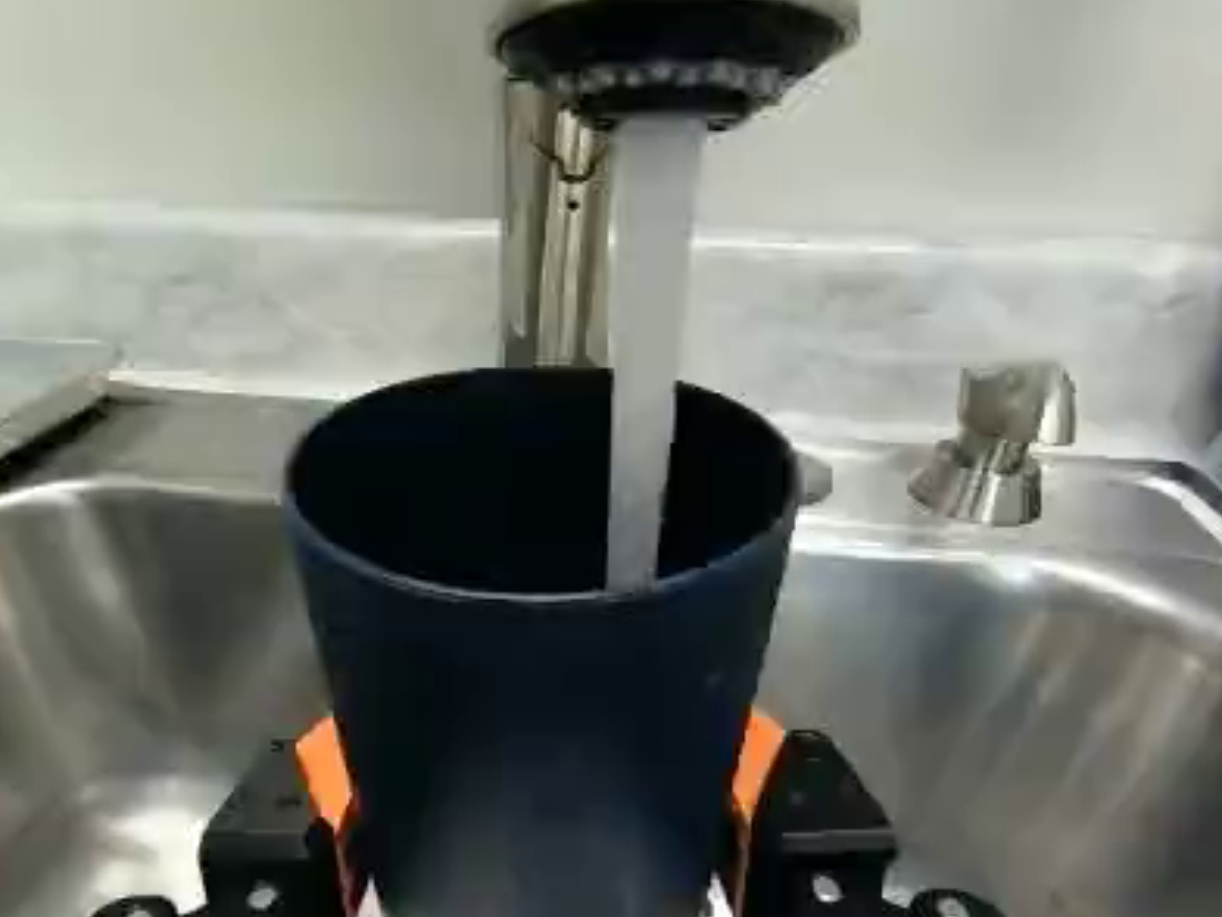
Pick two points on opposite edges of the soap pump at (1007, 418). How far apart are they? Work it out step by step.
Real span ≈ 7.1 cm
Edges: (963, 523), (1031, 362)
Span in pixels = √((1031 − 963)² + (523 − 362)²) = 175 px
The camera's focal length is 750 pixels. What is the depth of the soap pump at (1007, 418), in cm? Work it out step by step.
Distance = focal length × real span / span in pixels = 750 × 7.1 / 175 = 30.4 cm
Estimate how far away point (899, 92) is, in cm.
34.9
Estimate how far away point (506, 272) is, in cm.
31.1
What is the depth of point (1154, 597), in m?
0.28
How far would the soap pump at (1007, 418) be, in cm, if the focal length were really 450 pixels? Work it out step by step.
Distance = focal length × real span / span in pixels = 450 × 7.1 / 175 = 18.3 cm
